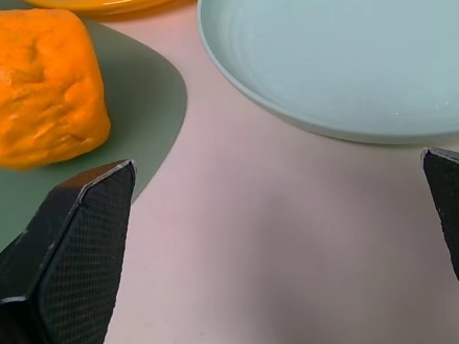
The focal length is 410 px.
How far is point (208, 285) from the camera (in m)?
0.156
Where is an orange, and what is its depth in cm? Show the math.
Location: (27, 88)
Edges: (8, 11), (42, 165)
Apparent span = √((42 - 8)² + (165 - 11)²) = 158 px
Real span ≈ 6.3 cm
Depth = focal length · real span / apparent span = 410 · 6.3 / 158 = 16.3 cm
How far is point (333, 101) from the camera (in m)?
0.198
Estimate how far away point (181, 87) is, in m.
0.220
